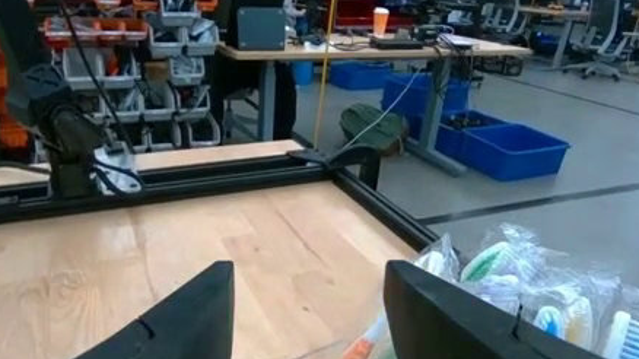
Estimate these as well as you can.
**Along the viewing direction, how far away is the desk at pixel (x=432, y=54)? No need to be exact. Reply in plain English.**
The desk at pixel (x=432, y=54) has a depth from the camera of 256 cm.

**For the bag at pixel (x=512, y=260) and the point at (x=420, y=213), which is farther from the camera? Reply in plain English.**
Of the bag at pixel (x=512, y=260) and the point at (x=420, y=213), the one farther from the camera is the point at (x=420, y=213).

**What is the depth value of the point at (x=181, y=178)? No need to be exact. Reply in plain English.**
The point at (x=181, y=178) is at a depth of 65 cm.

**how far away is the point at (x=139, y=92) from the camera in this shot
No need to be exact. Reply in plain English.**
The depth at the point at (x=139, y=92) is 202 cm.

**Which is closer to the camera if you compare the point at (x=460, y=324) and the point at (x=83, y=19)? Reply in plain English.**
For the point at (x=460, y=324) versus the point at (x=83, y=19), closer to the camera is the point at (x=460, y=324).

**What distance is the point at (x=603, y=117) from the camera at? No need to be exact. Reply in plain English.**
The point at (x=603, y=117) has a depth from the camera of 445 cm.

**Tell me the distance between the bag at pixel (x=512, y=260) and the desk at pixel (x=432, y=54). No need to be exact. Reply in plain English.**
The straight-line distance between the bag at pixel (x=512, y=260) and the desk at pixel (x=432, y=54) is 249 cm.

